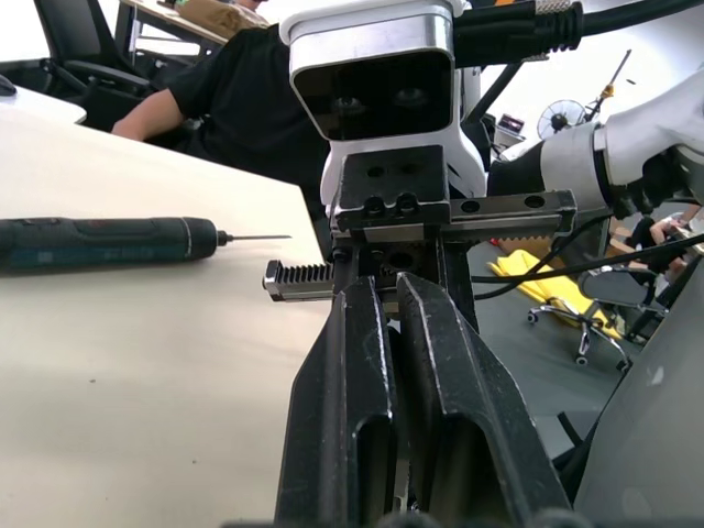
- Camera distance of pixel 604,151? Use metres. Just the number.
= 0.269
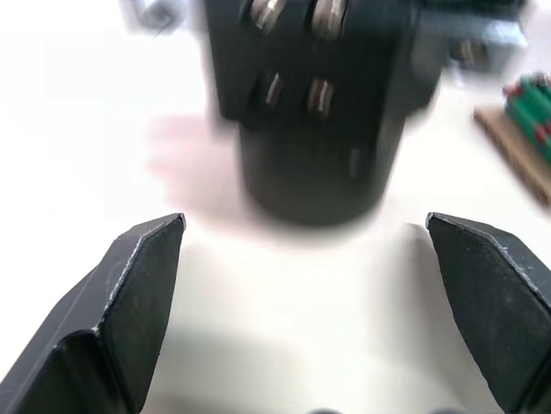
- Camera distance of pixel 233,240? Use metres. Just the number.
= 0.105
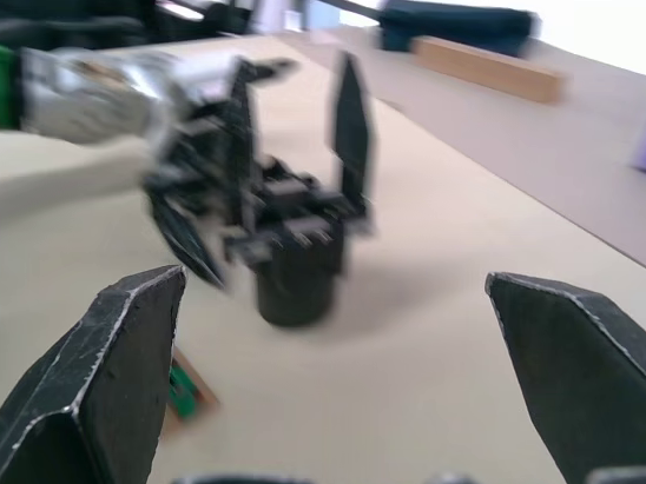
- Camera distance of pixel 57,376? Use metres. Just the number.
= 0.061
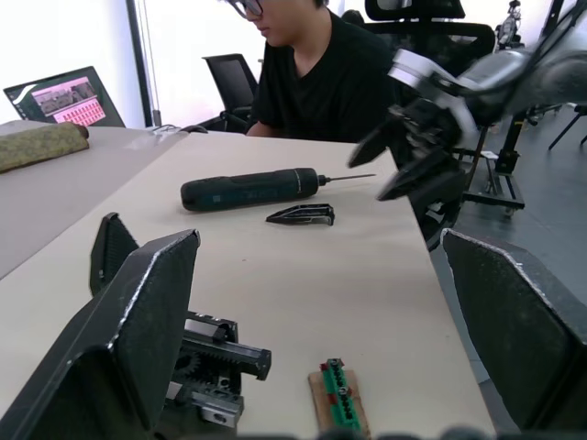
- Camera distance of pixel 119,298? Use metres. Just the number.
= 0.065
